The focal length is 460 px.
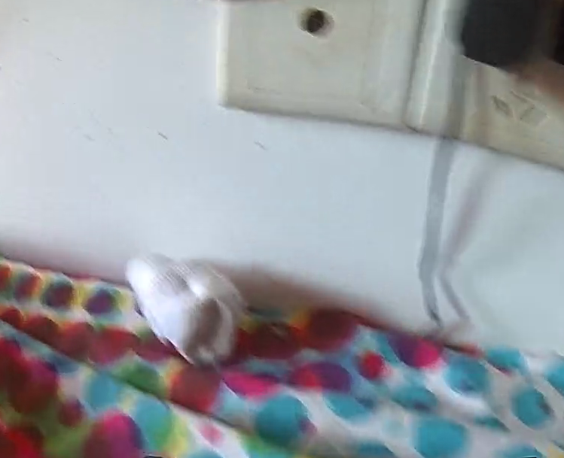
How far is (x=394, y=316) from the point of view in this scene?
0.760 feet

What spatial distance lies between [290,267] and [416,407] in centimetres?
11.3

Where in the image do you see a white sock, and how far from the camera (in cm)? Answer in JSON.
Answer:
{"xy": [190, 304], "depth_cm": 20.4}

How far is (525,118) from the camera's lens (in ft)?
0.59

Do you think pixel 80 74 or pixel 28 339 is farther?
pixel 80 74

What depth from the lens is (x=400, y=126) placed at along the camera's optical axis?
0.20m

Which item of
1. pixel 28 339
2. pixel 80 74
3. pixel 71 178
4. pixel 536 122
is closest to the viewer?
pixel 536 122

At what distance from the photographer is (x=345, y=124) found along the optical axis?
21.2cm

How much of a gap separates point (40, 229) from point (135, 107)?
5.03 inches

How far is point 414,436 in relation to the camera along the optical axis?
0.508ft

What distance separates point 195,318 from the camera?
0.20 metres

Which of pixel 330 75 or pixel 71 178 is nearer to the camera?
pixel 330 75

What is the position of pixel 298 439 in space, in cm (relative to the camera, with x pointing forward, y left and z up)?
(15.8, -0.5, -7.7)

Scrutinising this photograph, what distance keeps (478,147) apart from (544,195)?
41 mm

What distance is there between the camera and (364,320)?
22.5 centimetres

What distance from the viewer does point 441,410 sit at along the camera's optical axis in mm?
168

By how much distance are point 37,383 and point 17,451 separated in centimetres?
3.6

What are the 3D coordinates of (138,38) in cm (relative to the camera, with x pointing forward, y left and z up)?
(21.9, 7.5, 10.1)
